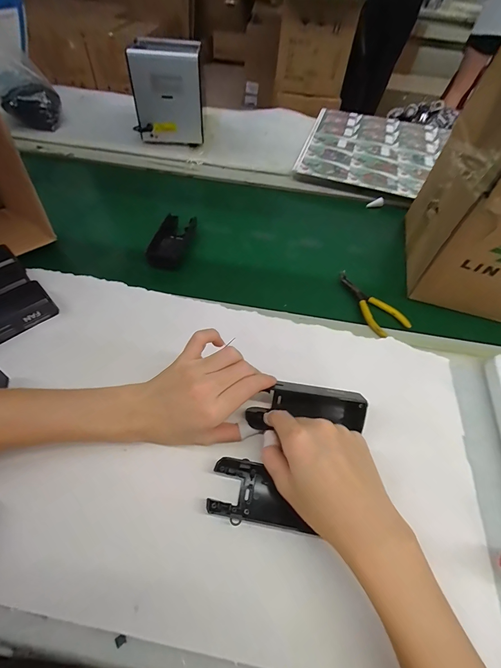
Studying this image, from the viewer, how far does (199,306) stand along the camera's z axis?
1.251ft

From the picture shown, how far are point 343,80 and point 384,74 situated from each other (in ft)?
1.039

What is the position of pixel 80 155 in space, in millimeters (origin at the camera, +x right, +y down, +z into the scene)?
(-355, -371, 645)

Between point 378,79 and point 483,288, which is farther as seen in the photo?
point 378,79

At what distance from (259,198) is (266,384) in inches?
16.10

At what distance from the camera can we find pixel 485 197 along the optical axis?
12.24 inches

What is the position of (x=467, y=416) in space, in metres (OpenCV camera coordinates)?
(0.232, 0.088, 0.331)

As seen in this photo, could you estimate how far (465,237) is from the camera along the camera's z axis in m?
0.347

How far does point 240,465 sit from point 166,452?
0.073 meters

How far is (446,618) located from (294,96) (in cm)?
215.2

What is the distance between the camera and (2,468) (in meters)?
0.278

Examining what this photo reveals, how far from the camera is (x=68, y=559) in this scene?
0.245 metres

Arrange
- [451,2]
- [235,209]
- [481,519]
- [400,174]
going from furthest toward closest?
[451,2], [400,174], [235,209], [481,519]

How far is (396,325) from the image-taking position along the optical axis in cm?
41.0

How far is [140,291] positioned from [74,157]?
0.455m

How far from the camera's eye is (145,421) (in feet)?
0.852

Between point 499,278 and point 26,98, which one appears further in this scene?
point 26,98

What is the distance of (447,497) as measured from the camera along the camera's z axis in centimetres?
27.7

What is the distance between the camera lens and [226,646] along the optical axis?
8.72 inches

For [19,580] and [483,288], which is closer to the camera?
[19,580]

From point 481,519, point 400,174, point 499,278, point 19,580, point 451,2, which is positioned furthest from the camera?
point 451,2

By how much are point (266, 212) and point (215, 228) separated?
0.107 metres

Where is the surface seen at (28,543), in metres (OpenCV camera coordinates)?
(-0.178, 0.168, 0.248)
